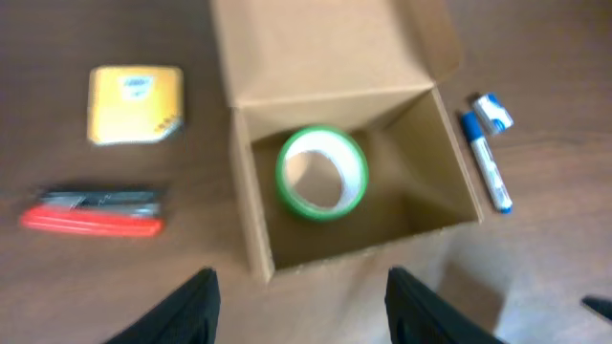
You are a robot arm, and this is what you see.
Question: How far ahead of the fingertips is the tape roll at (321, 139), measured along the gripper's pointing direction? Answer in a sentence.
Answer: The axial distance from the jaws to the tape roll at (321, 139) is 23.7 centimetres.

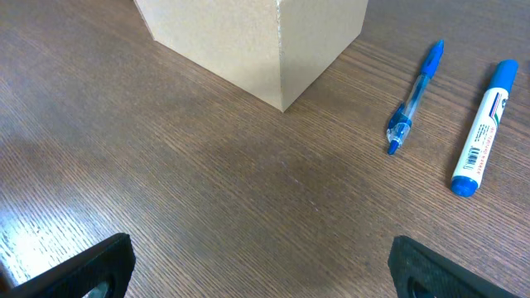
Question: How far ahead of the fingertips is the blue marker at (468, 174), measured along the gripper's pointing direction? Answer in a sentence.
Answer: The axial distance from the jaws to the blue marker at (468, 174) is 8.4 centimetres.

